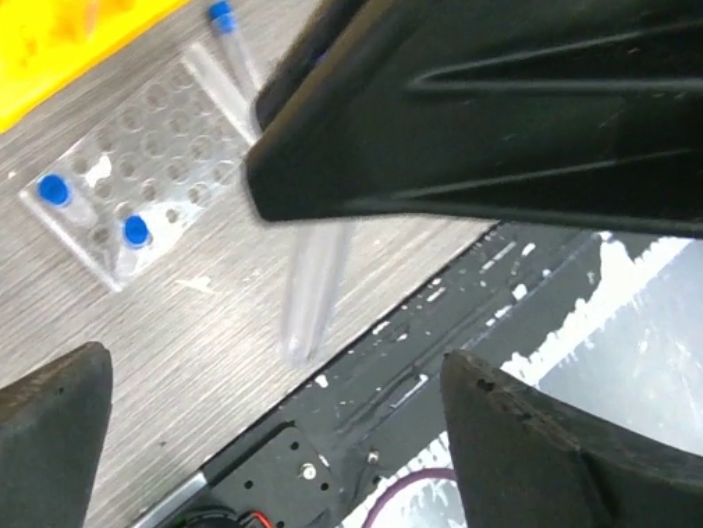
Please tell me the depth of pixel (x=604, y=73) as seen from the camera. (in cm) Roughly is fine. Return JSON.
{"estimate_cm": 8}
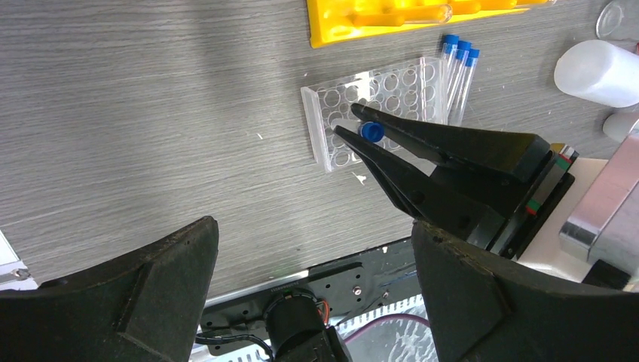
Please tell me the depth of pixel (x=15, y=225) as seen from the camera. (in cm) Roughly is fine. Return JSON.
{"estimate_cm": 26}
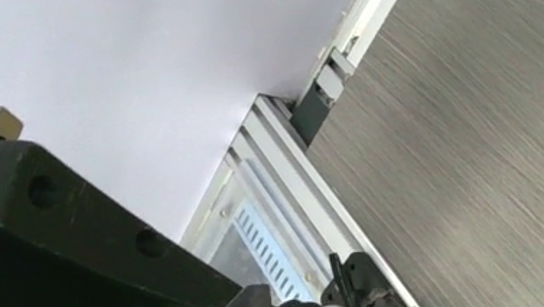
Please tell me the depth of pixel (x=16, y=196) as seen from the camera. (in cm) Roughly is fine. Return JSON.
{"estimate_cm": 14}
